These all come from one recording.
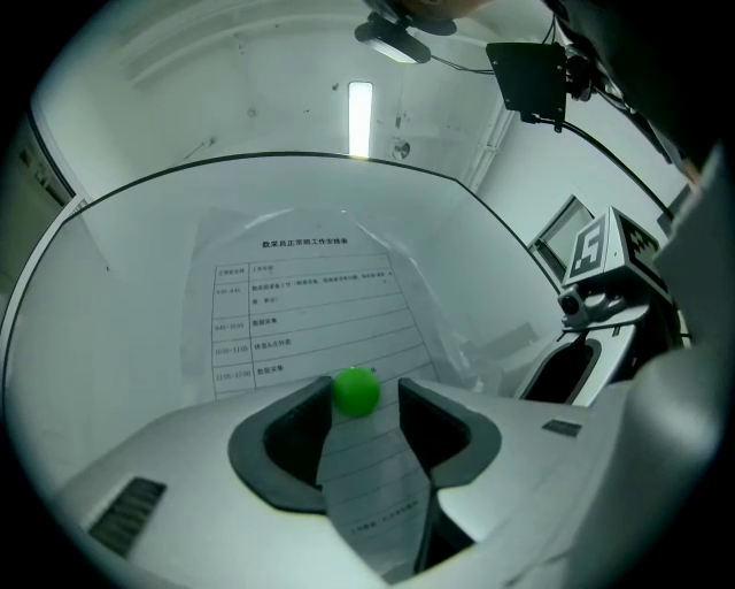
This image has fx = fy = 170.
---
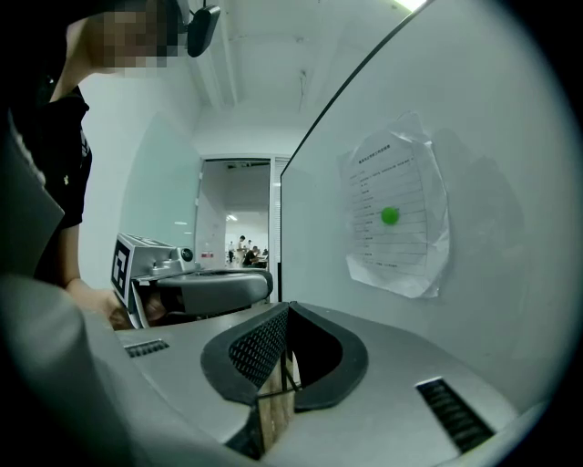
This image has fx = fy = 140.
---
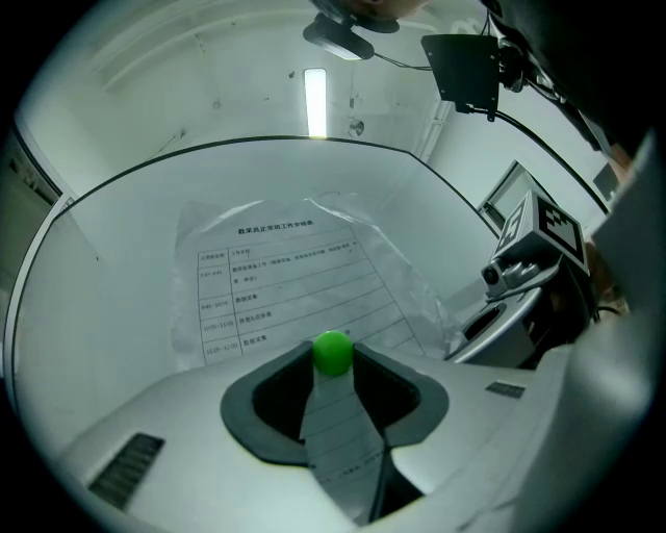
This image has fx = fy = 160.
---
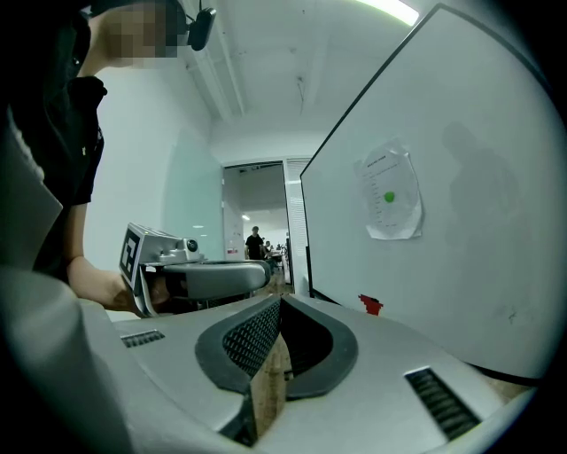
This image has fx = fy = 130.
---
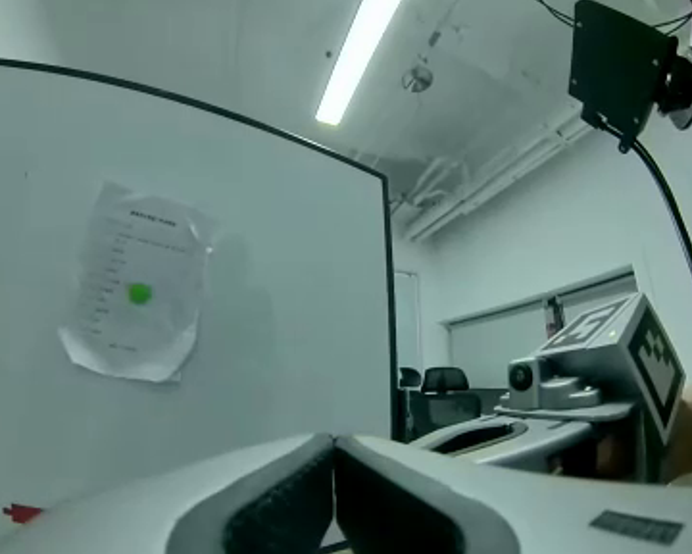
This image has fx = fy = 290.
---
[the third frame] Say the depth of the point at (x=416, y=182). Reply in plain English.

0.310 metres.

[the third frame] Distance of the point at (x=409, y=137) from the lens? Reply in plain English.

About 1.862 metres from the camera.

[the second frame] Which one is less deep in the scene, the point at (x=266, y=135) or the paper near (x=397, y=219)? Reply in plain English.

The paper near (x=397, y=219), by the look of it.

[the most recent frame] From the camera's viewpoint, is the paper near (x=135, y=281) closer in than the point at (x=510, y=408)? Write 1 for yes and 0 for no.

0

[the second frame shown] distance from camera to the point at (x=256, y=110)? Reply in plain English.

Maybe 1.694 metres.

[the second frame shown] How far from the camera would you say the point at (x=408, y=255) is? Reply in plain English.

Approximately 0.179 metres.

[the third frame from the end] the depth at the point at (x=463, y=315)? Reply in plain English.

The point at (x=463, y=315) sits about 0.156 metres away.

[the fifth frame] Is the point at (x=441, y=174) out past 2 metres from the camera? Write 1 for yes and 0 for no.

1

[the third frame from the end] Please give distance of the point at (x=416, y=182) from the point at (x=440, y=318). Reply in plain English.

Around 0.306 metres, point to point.

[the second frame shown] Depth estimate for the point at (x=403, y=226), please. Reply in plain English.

Its depth is about 0.190 metres.

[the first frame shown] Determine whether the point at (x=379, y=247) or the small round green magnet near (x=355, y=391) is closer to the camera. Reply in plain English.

I'd say the small round green magnet near (x=355, y=391).

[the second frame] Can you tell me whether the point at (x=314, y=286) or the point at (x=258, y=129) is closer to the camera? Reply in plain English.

The point at (x=314, y=286) is in front.

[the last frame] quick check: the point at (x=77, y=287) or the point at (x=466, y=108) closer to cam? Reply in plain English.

It looks like the point at (x=77, y=287) is nearer.

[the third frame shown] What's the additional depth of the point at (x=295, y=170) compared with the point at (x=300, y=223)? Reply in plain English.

The point at (x=295, y=170) is 0.055 metres farther back.

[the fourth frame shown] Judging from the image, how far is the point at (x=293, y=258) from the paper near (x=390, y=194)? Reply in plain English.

I'd say 1.435 metres.

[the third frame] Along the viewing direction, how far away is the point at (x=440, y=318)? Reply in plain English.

It's roughly 0.147 metres from the lens.

